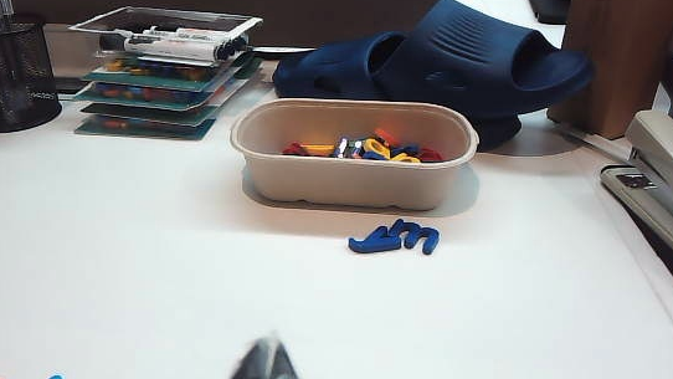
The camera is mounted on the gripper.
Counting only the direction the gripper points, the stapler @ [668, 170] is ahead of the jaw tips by 267 mm.
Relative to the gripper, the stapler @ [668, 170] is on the right.
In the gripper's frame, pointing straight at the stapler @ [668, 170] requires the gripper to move down.
